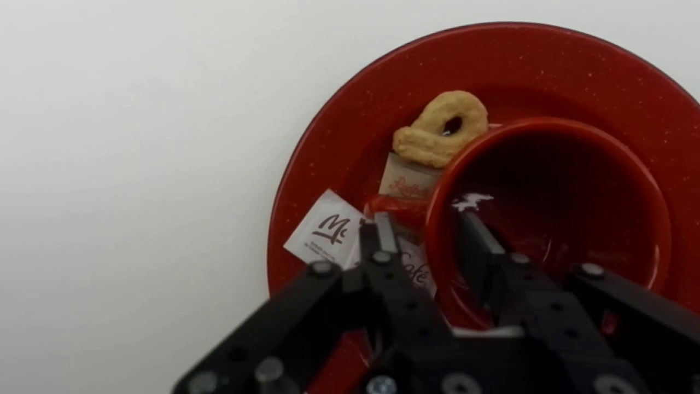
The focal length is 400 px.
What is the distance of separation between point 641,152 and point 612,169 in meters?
0.063

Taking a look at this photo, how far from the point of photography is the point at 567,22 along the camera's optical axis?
0.239 meters

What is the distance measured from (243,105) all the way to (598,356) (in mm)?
226

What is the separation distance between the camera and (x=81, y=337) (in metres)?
0.252

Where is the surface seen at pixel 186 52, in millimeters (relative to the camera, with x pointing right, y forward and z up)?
(-104, 256, 93)

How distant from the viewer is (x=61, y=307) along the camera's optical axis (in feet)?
0.834

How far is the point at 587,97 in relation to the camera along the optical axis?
223 mm

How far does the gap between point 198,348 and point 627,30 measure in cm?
31.9

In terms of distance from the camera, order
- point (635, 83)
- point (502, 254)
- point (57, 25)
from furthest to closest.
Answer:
point (57, 25) > point (635, 83) > point (502, 254)

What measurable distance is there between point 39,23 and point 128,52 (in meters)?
0.065

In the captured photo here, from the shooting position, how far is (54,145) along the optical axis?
259 millimetres

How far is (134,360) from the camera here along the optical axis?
249 mm

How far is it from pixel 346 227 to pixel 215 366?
0.145 meters

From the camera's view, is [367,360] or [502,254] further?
[367,360]

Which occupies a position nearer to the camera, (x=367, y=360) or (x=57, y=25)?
(x=367, y=360)

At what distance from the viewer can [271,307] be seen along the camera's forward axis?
0.102 m

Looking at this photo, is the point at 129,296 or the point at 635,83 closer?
the point at 635,83

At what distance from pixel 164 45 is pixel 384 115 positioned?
150mm

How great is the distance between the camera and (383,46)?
24.7 centimetres

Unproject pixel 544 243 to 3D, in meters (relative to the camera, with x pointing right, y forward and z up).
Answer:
(0.106, 0.218, -0.025)

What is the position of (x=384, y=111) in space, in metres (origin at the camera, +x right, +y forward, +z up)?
(0.020, 0.230, 0.049)

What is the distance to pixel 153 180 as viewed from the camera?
254 millimetres

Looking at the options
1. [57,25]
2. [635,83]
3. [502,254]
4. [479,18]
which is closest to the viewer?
[502,254]
